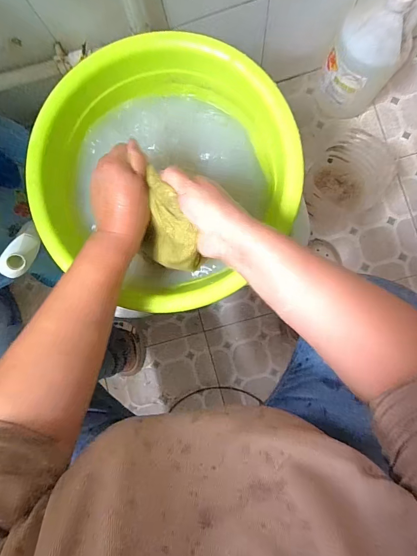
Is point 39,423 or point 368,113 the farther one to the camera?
point 368,113

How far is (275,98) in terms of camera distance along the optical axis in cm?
37.3

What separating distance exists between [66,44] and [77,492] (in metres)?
0.685

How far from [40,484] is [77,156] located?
0.394 meters

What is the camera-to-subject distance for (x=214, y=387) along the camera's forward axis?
86.1cm

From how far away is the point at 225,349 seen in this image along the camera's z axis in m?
0.861

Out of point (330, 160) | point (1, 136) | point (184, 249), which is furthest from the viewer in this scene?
point (330, 160)

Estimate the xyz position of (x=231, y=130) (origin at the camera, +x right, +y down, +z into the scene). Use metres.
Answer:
(0.033, -0.214, 0.452)

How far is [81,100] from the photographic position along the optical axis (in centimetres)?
40.7

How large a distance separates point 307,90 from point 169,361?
0.814 m

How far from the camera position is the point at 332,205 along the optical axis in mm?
814

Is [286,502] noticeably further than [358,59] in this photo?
No

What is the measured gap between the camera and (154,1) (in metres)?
0.514

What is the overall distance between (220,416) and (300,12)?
77.3cm

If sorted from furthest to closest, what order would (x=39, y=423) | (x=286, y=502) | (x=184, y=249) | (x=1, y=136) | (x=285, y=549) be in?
1. (x=1, y=136)
2. (x=184, y=249)
3. (x=39, y=423)
4. (x=286, y=502)
5. (x=285, y=549)

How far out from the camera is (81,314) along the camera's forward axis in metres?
0.307

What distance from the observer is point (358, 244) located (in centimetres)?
82.0

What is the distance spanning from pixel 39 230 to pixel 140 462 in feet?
0.998

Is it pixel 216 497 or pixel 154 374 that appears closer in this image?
pixel 216 497

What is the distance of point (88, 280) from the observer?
32.5cm

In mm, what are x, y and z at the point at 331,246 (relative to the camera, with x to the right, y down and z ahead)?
(316, -81, 821)

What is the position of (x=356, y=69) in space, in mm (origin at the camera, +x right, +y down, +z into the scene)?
(308, -434, 649)

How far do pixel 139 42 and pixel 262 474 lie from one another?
1.568ft
